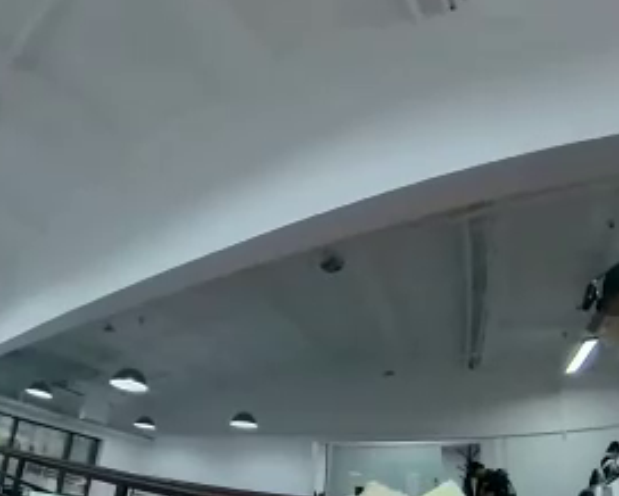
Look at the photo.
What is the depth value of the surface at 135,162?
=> 2.88 m
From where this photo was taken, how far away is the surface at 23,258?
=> 3.28 m
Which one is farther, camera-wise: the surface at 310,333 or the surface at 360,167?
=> the surface at 310,333
